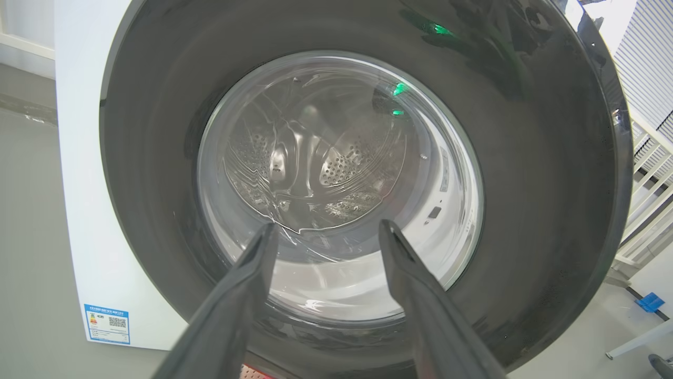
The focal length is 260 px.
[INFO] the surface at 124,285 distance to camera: 36.0 centimeters
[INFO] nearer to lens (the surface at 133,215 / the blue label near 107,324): The surface at 133,215
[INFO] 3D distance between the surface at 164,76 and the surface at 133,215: 15.8 centimeters
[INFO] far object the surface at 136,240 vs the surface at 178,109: The surface at 136,240
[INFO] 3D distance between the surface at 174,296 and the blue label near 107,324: 21.4 centimeters
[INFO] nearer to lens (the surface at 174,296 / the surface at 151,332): The surface at 174,296
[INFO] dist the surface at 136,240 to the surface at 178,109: 16.5 centimeters
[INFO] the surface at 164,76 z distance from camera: 21.2 centimeters
